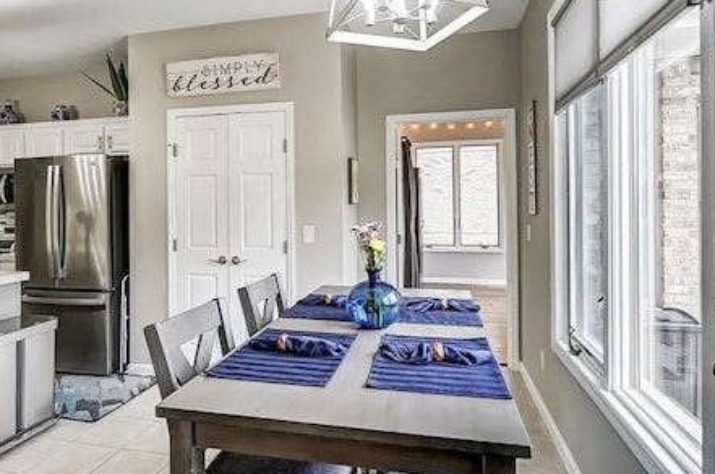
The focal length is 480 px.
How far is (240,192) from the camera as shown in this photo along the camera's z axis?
3.67 meters

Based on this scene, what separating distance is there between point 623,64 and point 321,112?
220 cm

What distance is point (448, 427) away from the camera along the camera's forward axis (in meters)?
1.16

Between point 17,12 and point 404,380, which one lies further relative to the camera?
point 17,12

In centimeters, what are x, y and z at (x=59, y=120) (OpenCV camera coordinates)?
(-289, -113, 443)

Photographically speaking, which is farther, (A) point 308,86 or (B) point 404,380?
(A) point 308,86

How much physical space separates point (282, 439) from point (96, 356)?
10.5 ft

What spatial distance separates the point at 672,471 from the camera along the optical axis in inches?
54.7

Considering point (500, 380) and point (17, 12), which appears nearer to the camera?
point (500, 380)

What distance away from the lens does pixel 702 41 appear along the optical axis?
46.1 inches

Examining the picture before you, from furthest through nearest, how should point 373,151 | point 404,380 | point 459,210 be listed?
point 459,210 → point 373,151 → point 404,380

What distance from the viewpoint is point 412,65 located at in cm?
401

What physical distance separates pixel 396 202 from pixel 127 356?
2.58 metres

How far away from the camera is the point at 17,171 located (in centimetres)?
383

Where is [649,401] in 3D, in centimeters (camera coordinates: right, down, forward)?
(99, 55, 175)

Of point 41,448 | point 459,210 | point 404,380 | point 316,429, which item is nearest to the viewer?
point 316,429

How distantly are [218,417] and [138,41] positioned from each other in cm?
354

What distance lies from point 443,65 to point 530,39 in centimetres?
84

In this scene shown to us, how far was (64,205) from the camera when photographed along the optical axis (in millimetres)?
3757

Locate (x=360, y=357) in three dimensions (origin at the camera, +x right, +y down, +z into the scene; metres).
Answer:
(0.01, 0.39, 1.64)

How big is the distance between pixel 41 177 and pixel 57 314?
1116mm

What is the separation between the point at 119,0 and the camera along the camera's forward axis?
3.08 meters

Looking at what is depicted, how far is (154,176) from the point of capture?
3.81m
